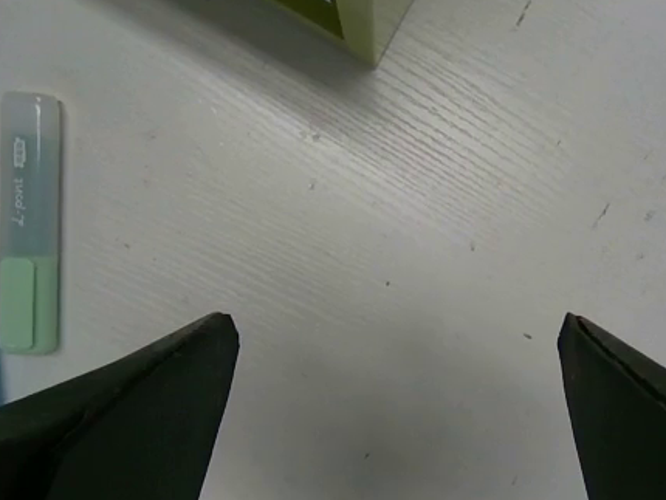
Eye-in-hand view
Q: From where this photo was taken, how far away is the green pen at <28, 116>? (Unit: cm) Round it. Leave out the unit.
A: 27
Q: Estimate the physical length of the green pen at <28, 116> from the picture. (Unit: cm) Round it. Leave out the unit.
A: 12
